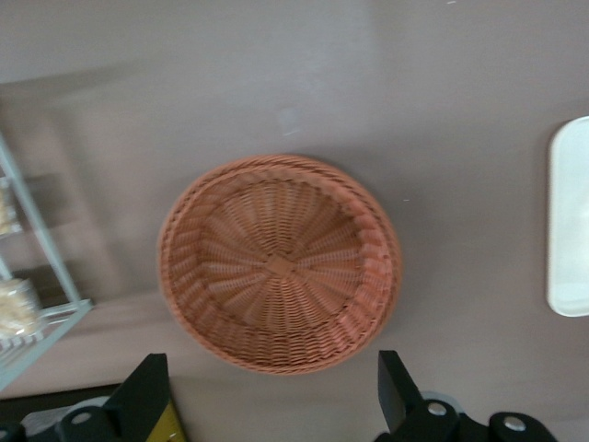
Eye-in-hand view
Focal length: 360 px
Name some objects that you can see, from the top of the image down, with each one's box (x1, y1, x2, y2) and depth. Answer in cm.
1. white plastic tray: [548, 117, 589, 317]; 46.2 cm
2. white wire rack: [0, 134, 92, 390]; 47.4 cm
3. brown wicker basket: [159, 155, 401, 374]; 47.2 cm
4. clear plastic food package: [0, 177, 22, 237]; 45.9 cm
5. clear plastic food package: [0, 279, 45, 339]; 46.9 cm

